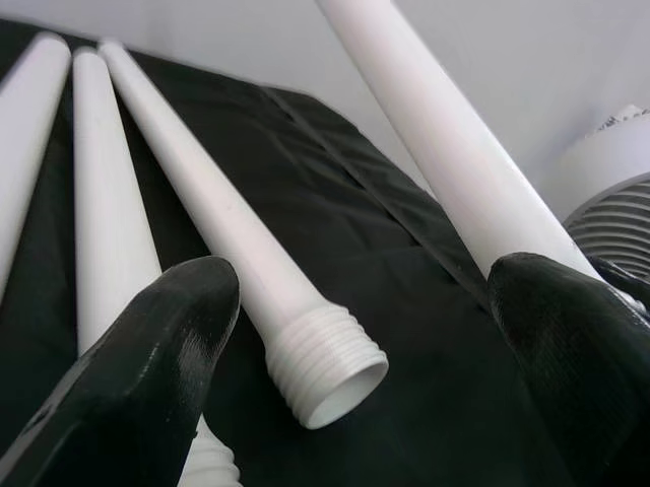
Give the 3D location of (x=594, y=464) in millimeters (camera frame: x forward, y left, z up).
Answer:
(64, -40, -34)

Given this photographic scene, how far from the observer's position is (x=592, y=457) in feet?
0.211

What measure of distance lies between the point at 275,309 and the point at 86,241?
7.5 cm

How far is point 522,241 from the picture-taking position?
13.8cm

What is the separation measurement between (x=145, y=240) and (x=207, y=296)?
10.0cm

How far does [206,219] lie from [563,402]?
166 millimetres

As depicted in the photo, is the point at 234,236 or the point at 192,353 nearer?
the point at 192,353

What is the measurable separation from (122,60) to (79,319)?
286 millimetres

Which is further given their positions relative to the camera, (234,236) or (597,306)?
(234,236)

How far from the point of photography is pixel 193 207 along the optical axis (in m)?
0.208

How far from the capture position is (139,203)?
0.182m

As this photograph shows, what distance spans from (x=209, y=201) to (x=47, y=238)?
0.228 ft

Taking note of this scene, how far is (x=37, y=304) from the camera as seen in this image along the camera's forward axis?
0.498ft

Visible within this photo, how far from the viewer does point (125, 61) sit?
0.340 m

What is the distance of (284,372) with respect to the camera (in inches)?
5.60

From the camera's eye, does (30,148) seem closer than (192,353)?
No

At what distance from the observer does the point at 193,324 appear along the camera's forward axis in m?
0.070

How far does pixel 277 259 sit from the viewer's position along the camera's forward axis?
0.178 meters

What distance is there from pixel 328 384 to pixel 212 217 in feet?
0.330

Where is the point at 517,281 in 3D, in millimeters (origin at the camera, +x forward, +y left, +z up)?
(87, -39, -8)

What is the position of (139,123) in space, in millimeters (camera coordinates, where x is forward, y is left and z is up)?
(273, 127, 79)

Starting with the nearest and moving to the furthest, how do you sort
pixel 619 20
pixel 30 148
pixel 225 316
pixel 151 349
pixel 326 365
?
pixel 151 349
pixel 225 316
pixel 326 365
pixel 30 148
pixel 619 20

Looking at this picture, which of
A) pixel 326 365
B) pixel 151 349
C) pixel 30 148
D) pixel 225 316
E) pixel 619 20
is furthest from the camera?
pixel 619 20
